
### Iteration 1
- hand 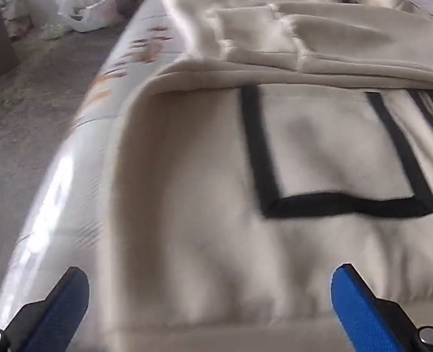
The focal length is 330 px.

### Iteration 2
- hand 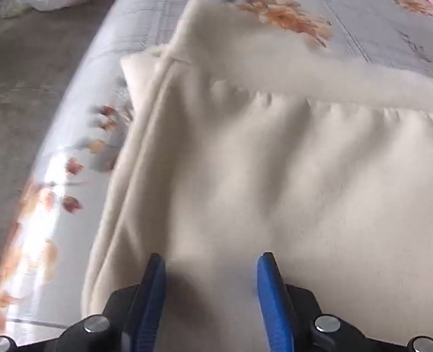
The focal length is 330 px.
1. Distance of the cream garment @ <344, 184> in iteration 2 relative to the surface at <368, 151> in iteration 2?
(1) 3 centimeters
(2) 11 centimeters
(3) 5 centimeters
(1)
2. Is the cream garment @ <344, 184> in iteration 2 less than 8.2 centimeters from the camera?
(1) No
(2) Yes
(1)
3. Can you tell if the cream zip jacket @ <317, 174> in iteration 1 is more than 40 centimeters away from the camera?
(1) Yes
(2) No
(2)
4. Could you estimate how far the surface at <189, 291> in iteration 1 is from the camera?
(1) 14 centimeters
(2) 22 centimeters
(1)
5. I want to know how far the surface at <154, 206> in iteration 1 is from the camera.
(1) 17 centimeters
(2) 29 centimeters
(1)
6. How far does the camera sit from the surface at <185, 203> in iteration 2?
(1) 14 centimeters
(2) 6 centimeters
(1)
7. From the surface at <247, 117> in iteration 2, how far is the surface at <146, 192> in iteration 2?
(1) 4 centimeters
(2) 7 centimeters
(2)
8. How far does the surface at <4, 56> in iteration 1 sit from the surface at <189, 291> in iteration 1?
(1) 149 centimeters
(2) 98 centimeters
(1)
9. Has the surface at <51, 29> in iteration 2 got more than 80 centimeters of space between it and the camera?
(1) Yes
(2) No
(1)
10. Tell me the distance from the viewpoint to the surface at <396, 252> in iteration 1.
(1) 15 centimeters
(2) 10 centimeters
(1)
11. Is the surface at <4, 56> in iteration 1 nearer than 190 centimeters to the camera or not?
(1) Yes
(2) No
(1)
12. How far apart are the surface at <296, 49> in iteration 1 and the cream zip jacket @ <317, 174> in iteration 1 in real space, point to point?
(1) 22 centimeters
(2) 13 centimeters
(2)
